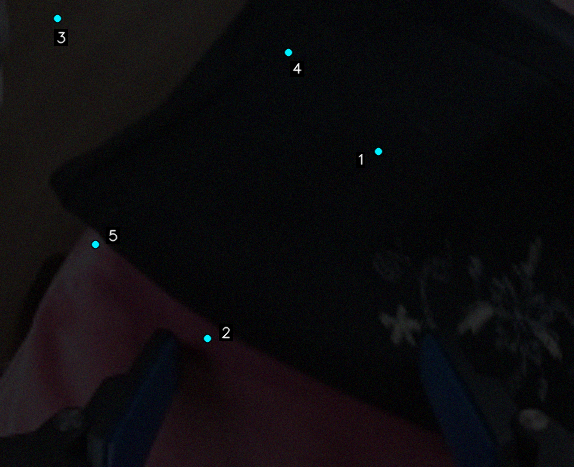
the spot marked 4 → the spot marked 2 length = 12.3 centimeters
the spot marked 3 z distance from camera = 68.5 centimeters
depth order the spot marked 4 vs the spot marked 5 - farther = the spot marked 4
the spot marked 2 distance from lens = 12.3 centimeters
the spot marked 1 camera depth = 15.5 centimeters
